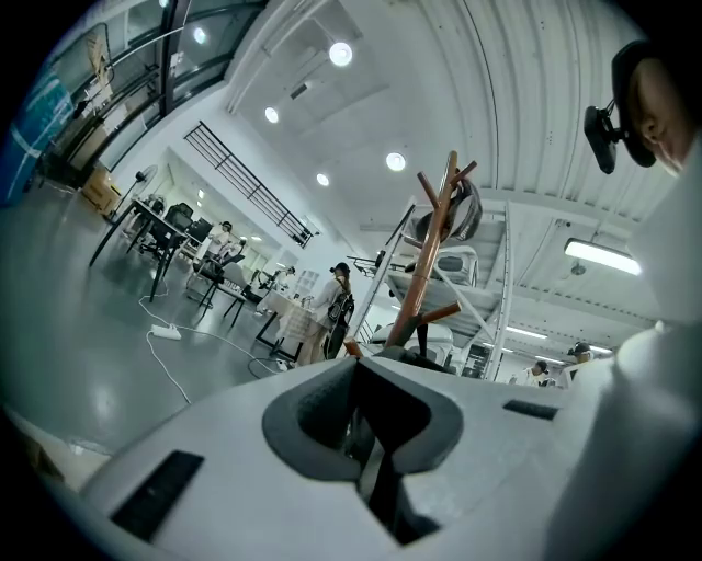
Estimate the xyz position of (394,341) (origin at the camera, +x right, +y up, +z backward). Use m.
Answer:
(0.067, -0.107, -0.257)

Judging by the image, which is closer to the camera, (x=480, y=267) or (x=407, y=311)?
(x=407, y=311)

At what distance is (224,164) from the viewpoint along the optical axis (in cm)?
363.6

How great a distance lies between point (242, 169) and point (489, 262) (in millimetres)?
6271

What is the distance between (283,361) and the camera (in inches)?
71.68

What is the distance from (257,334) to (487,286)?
291.9 centimetres

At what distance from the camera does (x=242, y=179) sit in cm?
415.9

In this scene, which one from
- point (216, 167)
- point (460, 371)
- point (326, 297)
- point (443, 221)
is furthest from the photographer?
point (216, 167)

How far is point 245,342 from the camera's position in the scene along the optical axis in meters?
1.78

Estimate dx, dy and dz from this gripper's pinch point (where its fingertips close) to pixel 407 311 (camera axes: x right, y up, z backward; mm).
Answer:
(85, -7, -163)

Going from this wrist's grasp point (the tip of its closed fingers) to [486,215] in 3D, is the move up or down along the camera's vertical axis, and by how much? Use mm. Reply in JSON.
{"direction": "up", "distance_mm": 380}

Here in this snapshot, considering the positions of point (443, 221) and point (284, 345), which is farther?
point (284, 345)

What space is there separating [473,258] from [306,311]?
1.74 m

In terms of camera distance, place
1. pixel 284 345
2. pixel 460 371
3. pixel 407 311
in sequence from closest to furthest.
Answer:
pixel 407 311
pixel 460 371
pixel 284 345

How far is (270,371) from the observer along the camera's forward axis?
1475 millimetres

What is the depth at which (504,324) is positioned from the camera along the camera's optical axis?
1.505ft

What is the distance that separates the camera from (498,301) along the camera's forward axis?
1.800 ft

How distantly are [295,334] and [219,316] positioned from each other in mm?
1267

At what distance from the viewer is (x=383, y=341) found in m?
0.75

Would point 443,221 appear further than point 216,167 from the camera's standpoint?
No

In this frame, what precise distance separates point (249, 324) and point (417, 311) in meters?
2.94

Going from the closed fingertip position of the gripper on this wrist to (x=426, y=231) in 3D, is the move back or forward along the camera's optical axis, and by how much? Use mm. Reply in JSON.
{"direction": "forward", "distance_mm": 250}

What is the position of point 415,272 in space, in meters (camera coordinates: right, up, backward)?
(0.118, 0.008, -0.303)

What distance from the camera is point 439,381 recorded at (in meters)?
0.07

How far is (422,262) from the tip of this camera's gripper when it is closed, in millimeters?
245

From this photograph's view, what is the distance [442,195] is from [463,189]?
6.4 centimetres

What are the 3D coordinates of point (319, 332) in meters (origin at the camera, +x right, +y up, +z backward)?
(-0.405, -0.682, -1.925)
